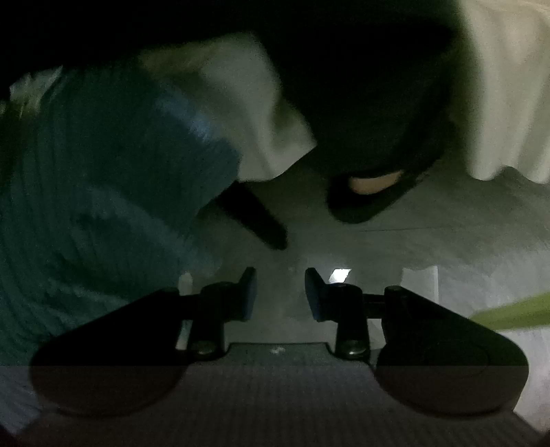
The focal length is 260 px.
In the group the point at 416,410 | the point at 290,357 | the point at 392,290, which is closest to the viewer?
the point at 416,410

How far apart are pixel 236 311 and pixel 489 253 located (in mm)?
406

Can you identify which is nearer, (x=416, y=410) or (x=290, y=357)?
(x=416, y=410)

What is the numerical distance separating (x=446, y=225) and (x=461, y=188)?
74mm

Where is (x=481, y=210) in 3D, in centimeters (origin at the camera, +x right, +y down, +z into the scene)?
(33.8, -0.4, 32.8)

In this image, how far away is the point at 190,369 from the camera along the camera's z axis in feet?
0.152

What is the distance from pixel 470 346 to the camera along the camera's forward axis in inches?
1.83

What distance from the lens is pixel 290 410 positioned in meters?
0.037

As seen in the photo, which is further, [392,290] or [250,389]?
[392,290]

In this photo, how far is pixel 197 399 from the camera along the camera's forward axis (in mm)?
38

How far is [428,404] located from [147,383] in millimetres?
57

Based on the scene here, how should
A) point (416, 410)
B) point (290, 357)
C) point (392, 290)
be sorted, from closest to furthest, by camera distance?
1. point (416, 410)
2. point (290, 357)
3. point (392, 290)

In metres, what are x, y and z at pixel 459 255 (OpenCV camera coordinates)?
(0.285, 0.066, 0.325)

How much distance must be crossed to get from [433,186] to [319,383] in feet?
1.421

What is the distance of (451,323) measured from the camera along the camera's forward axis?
2.29 inches

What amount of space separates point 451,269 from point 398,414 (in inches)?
15.09

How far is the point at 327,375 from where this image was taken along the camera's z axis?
0.047 metres

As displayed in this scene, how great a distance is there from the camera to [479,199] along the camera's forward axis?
0.335 meters

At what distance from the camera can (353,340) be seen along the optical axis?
2.44 inches

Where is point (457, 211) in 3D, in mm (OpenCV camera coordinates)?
(294, -3, 348)

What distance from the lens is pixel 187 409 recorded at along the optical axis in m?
0.035

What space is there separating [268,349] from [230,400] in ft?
0.064

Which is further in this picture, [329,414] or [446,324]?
[446,324]
